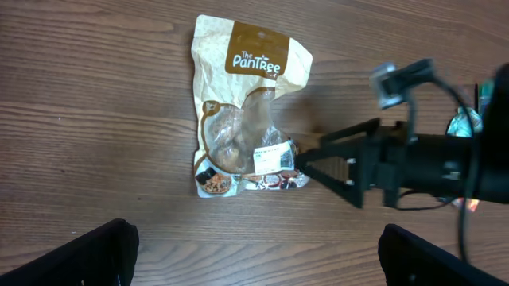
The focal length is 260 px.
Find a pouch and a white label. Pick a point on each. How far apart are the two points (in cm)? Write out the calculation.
Pouch: pixel (247, 104), depth ≈ 31.5 cm
White label: pixel (270, 157), depth ≈ 30.7 cm
Gap in the image plane ≈ 7.0 cm
Depth gap = 31.5 − 30.7 = 0.8 cm
Total distance = √(gap in the image plane² + depth gap²) = √(7.0² + 0.8²) = 7.0 cm
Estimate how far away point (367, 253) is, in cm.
40.0
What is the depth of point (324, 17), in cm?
38.5
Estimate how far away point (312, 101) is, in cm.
38.0
